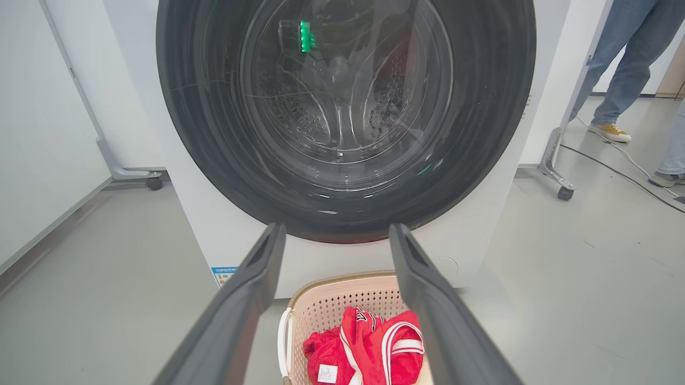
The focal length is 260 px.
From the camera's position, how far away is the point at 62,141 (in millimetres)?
749

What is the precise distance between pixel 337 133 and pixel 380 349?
36.5cm

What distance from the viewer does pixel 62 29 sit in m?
0.71

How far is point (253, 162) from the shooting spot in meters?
0.39

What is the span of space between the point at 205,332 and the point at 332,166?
411 mm

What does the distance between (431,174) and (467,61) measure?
0.16 m

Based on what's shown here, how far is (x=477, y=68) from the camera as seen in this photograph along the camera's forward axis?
0.33 metres

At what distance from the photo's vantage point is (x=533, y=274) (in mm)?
680

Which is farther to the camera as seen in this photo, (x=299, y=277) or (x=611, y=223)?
(x=611, y=223)

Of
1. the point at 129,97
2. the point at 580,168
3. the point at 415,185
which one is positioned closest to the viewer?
the point at 415,185

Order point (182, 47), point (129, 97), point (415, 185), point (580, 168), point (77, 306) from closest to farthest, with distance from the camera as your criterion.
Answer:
1. point (182, 47)
2. point (415, 185)
3. point (77, 306)
4. point (129, 97)
5. point (580, 168)

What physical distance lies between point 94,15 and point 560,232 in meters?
1.57

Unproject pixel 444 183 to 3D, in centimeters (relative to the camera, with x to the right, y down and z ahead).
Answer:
(15.7, -3.6, 40.0)

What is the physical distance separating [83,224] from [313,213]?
0.95 meters

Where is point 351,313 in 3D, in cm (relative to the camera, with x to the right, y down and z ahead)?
(1.5, 19.6, 47.2)

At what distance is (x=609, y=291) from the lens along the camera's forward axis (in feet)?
2.04

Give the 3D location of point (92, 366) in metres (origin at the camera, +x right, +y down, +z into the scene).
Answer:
(-0.495, 0.314, 0.479)

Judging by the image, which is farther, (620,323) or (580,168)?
(580,168)

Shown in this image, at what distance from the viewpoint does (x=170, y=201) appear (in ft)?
3.20

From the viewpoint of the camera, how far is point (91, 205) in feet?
3.15

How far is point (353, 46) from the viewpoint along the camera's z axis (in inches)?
14.16

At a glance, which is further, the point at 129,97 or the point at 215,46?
the point at 129,97

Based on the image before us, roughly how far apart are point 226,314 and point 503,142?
414 mm
